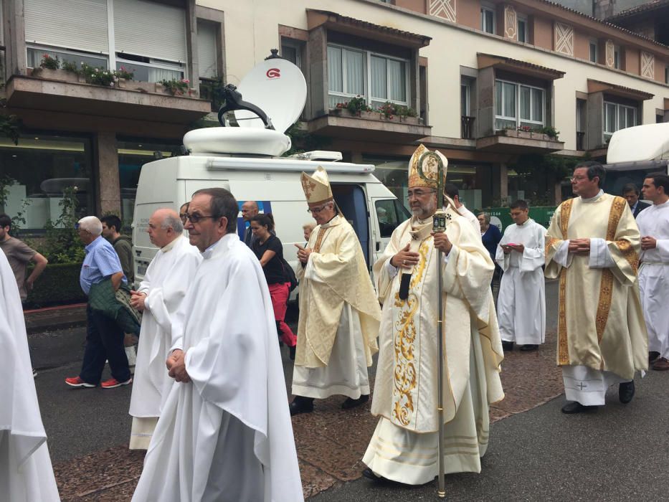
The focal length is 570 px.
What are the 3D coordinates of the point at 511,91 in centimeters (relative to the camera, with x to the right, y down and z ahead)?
(670, -603, 2153)

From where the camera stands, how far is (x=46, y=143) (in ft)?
39.8

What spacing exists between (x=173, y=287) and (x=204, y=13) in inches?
463

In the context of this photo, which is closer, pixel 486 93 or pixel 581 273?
pixel 581 273

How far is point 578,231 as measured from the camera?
4914mm

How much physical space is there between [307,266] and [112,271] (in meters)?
2.08

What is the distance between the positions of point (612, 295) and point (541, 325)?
2525 mm

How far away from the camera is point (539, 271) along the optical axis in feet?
24.2

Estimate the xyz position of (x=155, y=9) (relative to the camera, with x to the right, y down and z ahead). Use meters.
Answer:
(-4.06, -5.49, 12.96)

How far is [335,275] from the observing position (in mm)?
4836

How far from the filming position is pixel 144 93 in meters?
11.9

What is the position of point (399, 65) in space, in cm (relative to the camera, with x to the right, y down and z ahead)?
(205, -588, 1808)

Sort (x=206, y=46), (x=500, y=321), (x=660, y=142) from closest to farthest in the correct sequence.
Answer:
(x=500, y=321), (x=660, y=142), (x=206, y=46)

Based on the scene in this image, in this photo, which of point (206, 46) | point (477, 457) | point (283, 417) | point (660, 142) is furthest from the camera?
point (206, 46)

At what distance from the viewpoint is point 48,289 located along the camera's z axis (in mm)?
10148

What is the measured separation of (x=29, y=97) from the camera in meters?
11.0

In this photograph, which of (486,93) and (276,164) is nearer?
(276,164)

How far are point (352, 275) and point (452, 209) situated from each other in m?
1.33

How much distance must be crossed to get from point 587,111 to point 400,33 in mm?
11813

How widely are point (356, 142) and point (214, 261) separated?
14.8 m

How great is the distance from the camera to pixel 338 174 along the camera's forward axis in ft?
28.6

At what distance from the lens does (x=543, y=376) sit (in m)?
5.79

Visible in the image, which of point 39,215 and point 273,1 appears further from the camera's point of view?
point 273,1
